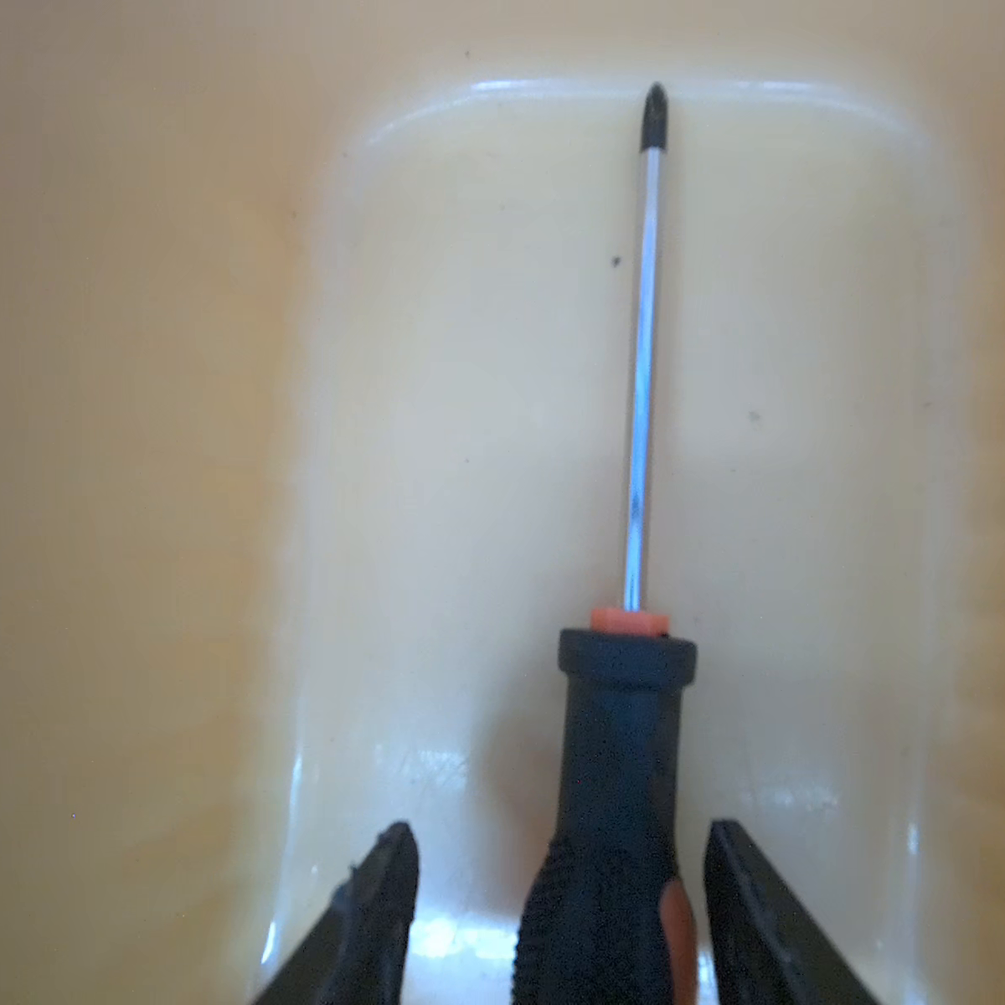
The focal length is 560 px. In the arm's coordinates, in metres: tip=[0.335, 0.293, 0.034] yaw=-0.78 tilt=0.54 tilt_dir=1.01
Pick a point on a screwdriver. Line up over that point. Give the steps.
Screwdriver: at (608, 930)
Where the gripper would land: (557, 847)
Gap right in the image: about 0.009 m
Gap up in the image: about -0.008 m
Image right, in the arm's axes = (cos(yaw), sin(yaw)) = (cos(-0.78), sin(-0.78)) = (0.711, -0.703)
Image up, in the arm's axes = (-sin(yaw), cos(yaw)) = (0.703, 0.711)
Move = gap right * image right + gap up * image up = 0.009 * (0.711, -0.703) + (-0.008) * (0.703, 0.711) = (0.001, -0.012) m
Goal = tip + move = (0.335, 0.293) + (0.001, -0.012) = (0.336, 0.281) m
Length of the move = sqrt(0.001^2 + (-0.012)^2) = 0.012 m
Already lined up (within 0.02 m)? 0.012 < 0.02, so yes
